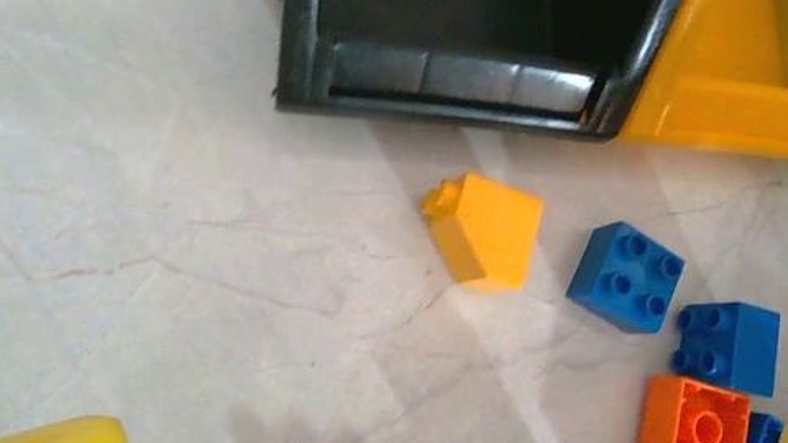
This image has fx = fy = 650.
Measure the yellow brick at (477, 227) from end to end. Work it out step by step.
True span ~ 3.9 cm
Endpoints: (462, 285), (491, 179)
Span in pixels = sqrt((491 - 462)**2 + (285 - 179)**2) = 110 px
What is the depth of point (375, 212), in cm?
23.1
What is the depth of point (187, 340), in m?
0.204
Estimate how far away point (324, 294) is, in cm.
22.0
